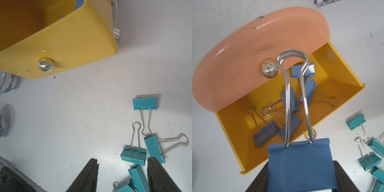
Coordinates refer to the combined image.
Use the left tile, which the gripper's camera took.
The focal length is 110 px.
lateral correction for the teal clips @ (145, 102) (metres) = 0.06 to the right
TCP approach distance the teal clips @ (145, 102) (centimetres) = 14
